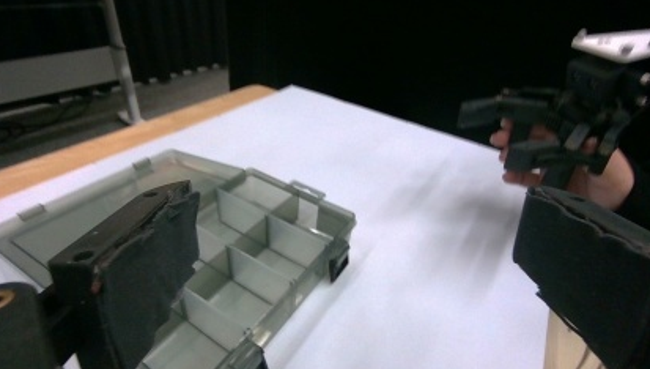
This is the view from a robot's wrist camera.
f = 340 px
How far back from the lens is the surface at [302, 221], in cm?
Approximately 35.3 centimeters.
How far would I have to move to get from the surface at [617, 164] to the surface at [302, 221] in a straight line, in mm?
My estimate is 311 millimeters.
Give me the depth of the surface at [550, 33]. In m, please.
About 0.685 meters from the camera.
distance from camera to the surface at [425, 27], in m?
0.822 meters.
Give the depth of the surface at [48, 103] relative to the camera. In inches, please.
Around 76.9 inches.
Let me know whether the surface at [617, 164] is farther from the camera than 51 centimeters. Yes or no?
no
